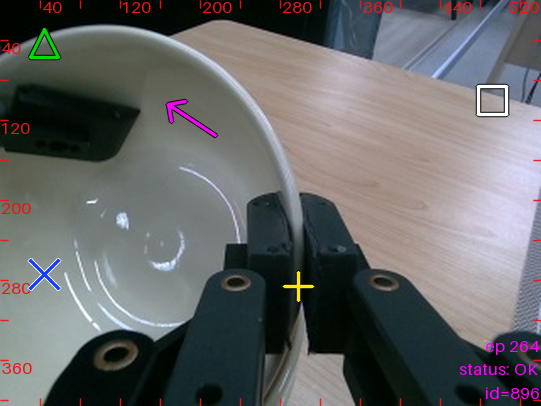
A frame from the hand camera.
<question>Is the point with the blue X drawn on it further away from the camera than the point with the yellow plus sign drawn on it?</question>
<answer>yes</answer>
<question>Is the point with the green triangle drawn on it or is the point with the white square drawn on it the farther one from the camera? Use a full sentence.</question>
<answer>Seen from the camera, of the point with the green triangle drawn on it and the point with the white square drawn on it the further one is the point with the white square drawn on it.</answer>
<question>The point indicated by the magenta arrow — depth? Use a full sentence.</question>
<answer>In this image, the depth of the point indicated by the magenta arrow is roughly 4.4 in.</answer>
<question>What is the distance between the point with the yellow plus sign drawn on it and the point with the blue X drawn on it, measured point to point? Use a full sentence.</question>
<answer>As the crow flies, the point with the yellow plus sign drawn on it to the point with the blue X drawn on it is 4.1 in.</answer>
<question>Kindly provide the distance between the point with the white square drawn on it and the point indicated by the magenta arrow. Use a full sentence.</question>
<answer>The direct distance between the point with the white square drawn on it and the point indicated by the magenta arrow works out to 17.3 in.</answer>
